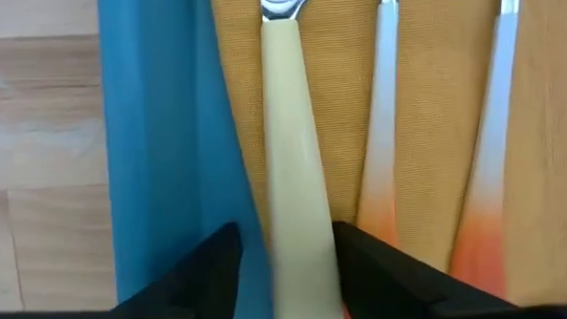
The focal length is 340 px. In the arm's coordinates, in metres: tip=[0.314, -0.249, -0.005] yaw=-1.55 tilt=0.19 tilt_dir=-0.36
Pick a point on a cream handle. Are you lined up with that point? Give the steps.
Cream handle: pixel (303, 285)
Going straight down, the gripper lands at: (282, 232)
Gap right in the image ≈ 0.002 m
Gap up in the image ≈ -0.007 m
Image right, in the arm's axes = (cos(yaw), sin(yaw)) = (cos(-1.55), sin(-1.55)) = (0.021, -1.000)
Image up, in the arm's axes = (-sin(yaw), cos(yaw)) = (1.000, 0.021)
Move = gap right * image right + gap up * image up = 0.002 * (0.021, -1.000) + (-0.007) * (1.000, 0.021) = (-0.007, -0.002) m
Target = tip + move = (0.314, -0.249) + (-0.007, -0.002) = (0.307, -0.251) m
Distance to move = sqrt((-0.007)^2 + (-0.002)^2) = 0.007 m
Lined up (within 0.02 m)? 0.007 < 0.02, so yes
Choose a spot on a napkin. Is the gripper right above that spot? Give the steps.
Napkin: pixel (426, 106)
Going straight down, the gripper lands at: (282, 232)
Gap right in the image ≈ 0.038 m
Gap up in the image ≈ 0.039 m
Image right, in the arm's axes = (cos(yaw), sin(yaw)) = (cos(-1.55), sin(-1.55)) = (0.021, -1.000)
Image up, in the arm's axes = (-sin(yaw), cos(yaw)) = (1.000, 0.021)
Move = gap right * image right + gap up * image up = 0.038 * (0.021, -1.000) + 0.039 * (1.000, 0.021) = (0.040, -0.037) m
Target = tip + move = (0.314, -0.249) + (0.040, -0.037) = (0.354, -0.286) m
Distance to move = sqrt(0.040^2 + (-0.037)^2) = 0.054 m
Lined up (within 0.02 m)? 0.054 >= 0.02, so no
